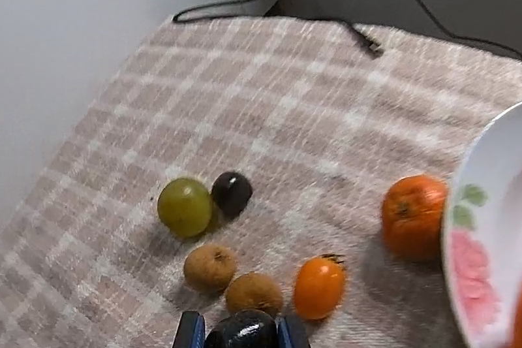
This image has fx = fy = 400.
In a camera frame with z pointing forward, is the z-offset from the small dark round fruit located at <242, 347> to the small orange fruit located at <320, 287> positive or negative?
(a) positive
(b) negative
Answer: (a) positive
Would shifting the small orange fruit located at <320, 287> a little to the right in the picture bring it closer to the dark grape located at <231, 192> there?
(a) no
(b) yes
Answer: (a) no
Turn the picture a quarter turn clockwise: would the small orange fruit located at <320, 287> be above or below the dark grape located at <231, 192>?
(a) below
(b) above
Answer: (a) below
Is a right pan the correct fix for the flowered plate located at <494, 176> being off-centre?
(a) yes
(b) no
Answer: (a) yes
